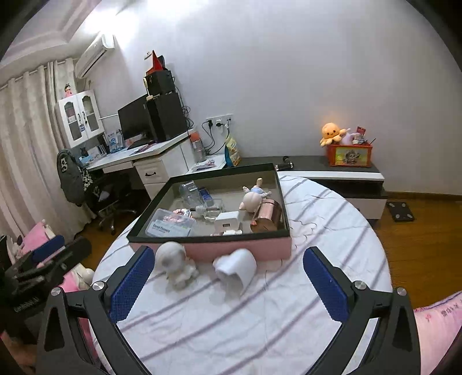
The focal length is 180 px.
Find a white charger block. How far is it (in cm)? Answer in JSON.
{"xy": [227, 220], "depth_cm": 29.7}
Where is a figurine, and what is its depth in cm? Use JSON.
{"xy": [180, 268], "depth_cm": 23.9}
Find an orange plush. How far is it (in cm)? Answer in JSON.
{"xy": [332, 133], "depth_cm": 98.7}
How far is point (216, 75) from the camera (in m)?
1.177
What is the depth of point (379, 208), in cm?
90.2
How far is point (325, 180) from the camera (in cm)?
99.1
